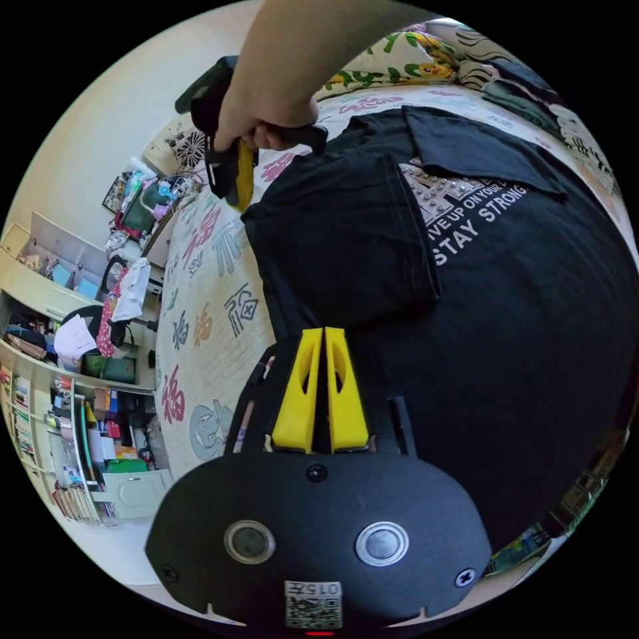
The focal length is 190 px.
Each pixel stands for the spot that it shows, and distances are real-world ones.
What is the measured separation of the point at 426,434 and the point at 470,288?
116 millimetres

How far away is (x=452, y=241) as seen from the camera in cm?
13.2

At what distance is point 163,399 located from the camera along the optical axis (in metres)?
0.290

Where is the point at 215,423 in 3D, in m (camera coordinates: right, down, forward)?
(-0.139, 0.128, 0.204)

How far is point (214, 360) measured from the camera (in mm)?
229

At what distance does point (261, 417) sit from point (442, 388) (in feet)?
0.390

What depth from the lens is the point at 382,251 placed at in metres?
0.152

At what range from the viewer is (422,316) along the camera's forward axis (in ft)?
0.433

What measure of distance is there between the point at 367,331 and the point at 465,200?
17.6 cm

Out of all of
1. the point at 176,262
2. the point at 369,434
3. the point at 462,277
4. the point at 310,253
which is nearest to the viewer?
the point at 369,434

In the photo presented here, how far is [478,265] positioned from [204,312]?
1.169 feet

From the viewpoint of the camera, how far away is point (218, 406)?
0.207 metres

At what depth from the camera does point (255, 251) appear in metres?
0.223

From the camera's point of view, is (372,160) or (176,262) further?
(176,262)

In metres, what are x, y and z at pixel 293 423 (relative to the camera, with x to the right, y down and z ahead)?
(-0.011, 0.037, 0.066)

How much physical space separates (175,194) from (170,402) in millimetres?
1387

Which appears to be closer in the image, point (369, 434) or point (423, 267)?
point (369, 434)

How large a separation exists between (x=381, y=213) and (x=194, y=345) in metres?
0.318

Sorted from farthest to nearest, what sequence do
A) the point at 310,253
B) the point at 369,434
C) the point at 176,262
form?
1. the point at 176,262
2. the point at 310,253
3. the point at 369,434

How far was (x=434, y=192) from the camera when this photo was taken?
14.7 cm

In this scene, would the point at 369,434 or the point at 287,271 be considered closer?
the point at 369,434

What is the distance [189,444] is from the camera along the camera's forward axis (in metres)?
0.219

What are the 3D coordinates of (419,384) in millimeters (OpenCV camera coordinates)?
(71, 42, 121)
